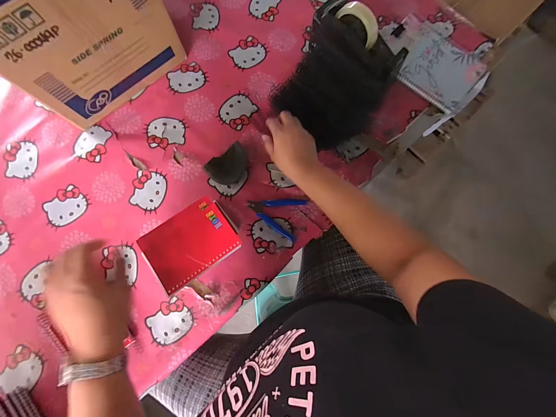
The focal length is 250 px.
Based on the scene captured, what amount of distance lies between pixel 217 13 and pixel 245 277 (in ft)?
2.022

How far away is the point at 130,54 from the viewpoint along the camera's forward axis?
482 mm

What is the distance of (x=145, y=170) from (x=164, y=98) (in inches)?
6.77

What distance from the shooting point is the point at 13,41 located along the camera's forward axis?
0.354 m

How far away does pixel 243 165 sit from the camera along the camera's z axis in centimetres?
52.2

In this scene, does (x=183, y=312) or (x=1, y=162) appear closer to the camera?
(x=183, y=312)

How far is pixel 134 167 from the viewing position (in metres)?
0.528

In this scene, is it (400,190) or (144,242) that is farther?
(400,190)

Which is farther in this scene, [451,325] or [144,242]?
[144,242]

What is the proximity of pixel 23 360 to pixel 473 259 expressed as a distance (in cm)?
153.9

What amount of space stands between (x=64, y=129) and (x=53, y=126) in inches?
1.03

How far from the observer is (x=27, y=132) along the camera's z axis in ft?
1.766

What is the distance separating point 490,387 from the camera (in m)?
0.202

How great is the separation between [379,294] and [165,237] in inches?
15.39

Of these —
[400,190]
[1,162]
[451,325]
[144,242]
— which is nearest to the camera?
[451,325]

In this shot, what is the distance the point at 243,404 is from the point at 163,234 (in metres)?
0.269

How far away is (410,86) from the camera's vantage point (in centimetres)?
56.7

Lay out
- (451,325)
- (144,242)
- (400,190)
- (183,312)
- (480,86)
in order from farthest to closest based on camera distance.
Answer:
(400,190) > (480,86) > (183,312) > (144,242) > (451,325)

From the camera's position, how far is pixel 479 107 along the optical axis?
1.210 metres

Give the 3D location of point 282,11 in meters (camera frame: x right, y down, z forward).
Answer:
(0.012, -0.475, 0.607)

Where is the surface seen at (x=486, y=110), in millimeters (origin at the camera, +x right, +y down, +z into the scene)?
(980, -460, 1186)

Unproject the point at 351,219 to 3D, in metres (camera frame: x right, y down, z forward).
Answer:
(0.115, 0.017, 0.392)

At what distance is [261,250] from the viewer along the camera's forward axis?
503mm
